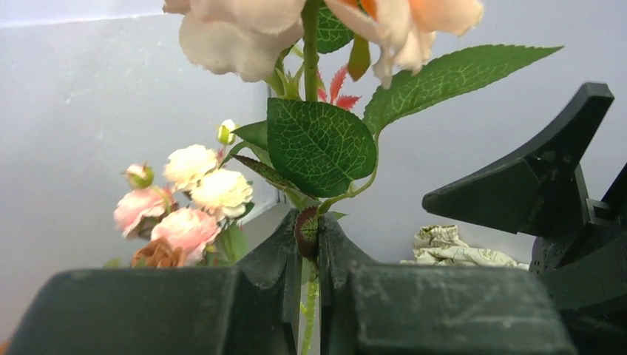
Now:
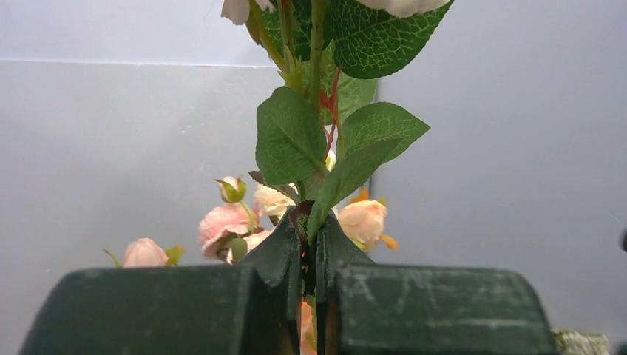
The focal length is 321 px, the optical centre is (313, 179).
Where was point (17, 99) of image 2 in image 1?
out of view
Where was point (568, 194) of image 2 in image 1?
[434, 127]
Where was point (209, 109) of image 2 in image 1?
[92, 71]
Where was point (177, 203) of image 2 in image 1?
[82, 176]
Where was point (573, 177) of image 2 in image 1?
[437, 114]
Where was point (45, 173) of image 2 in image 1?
out of view
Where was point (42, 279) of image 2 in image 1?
out of view
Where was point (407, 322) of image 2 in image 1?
on the gripper
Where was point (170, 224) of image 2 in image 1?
[81, 197]
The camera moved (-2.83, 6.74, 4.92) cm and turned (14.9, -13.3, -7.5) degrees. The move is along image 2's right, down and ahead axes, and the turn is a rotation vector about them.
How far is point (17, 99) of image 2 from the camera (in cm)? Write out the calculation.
Match in image 1: out of view, so can't triangulate
Depth by eye ≈ 48.2 cm
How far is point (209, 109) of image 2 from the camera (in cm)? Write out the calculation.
Match in image 1: (92, 71)
Lens distortion: small
Without the rotation = (92, 71) rotated by (-14.9, 13.3, 7.5) degrees = (205, 146)
Parallax in y = 146 - 109 = 37 px
Pixels from centre = 146 - 179 = -33 px
Depth = (focal length · move down - pixels from centre · move ahead) / parallax = (321 · 6.74 - (-33) · 4.92) / 37 = (2163.54 - (-162.36)) / 37 = 2325.9 / 37 = 62.9 cm
